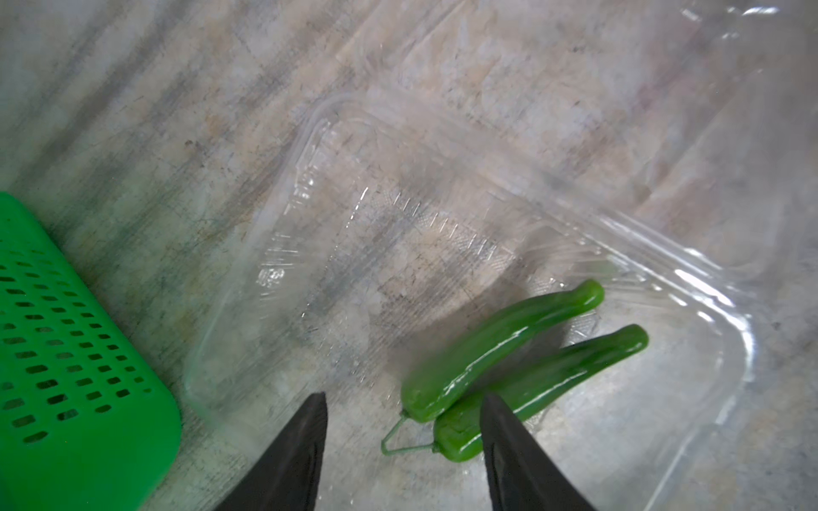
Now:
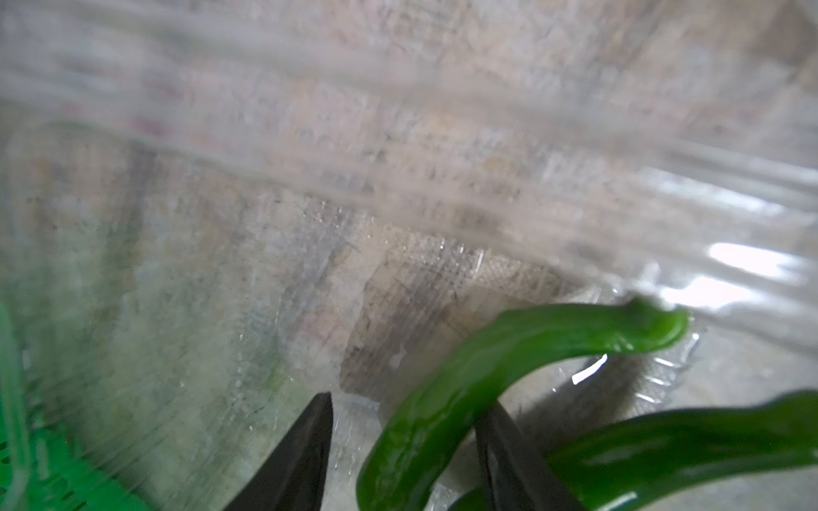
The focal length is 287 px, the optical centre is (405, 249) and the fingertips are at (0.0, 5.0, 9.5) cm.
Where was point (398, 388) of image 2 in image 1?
[421, 328]
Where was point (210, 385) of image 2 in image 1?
[280, 305]
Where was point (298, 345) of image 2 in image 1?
[361, 286]
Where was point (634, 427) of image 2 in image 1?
[563, 350]
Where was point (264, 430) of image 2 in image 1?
[310, 348]
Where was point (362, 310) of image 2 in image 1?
[412, 271]
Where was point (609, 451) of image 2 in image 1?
[549, 368]
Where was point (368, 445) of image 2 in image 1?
[394, 367]
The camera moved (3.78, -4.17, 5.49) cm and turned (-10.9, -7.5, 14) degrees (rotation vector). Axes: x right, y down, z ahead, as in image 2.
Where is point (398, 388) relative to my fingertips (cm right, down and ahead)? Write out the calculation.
Match in image 1: (421, 328)
Lens distortion: small
Corrected for the turn = (421, 328) rotated by (10.9, 7.5, -14) degrees = (470, 262)
Parallax in y = 262 − 388 = -126 px
Pixels from centre = 262 − 249 = 13 px
Depth = (focal length × move down − pixels from centre × move ahead) ÷ parallax = (287 × (-4.17) − 13 × 5.49) ÷ (-126) = (-1196.79 − 71.37) ÷ (-126) = -1268.16 ÷ (-126) = 10.1 cm
Right of the camera ≈ -0.2 cm
Down from the camera ≈ 4.6 cm
Offset = (right, down, depth) − fingertips = (-0.2, 4.6, 10.1) − (0.0, 5.0, 9.5) = (-0.2, -0.4, 0.6) cm
If I closed now, would that point be between the fingertips? maybe
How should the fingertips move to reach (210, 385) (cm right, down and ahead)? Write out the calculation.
Match in image 1: (280, 305)
Lens distortion: small
Corrected for the turn = (280, 305) rotated by (10.9, 7.5, -14) degrees = (334, 271)
Parallax in x = 334 − 210 = 124 px
Pixels from centre = 334 − 405 = -71 px
Depth = (focal length × move right − pixels from centre × move ahead) ÷ parallax = (287 × 3.78 − (-71) × 5.49) ÷ 124 = (1084.86 − (-389.79)) ÷ 124 = 1474.65 ÷ 124 = 11.9 cm
Right of the camera ≈ -8.1 cm
Down from the camera ≈ 5.3 cm
Offset = (right, down, depth) − fingertips = (-8.1, 5.3, 11.9) − (0.0, 5.0, 9.5) = (-8.1, 0.3, 2.4) cm
If I closed now, would that point be between the fingertips? no
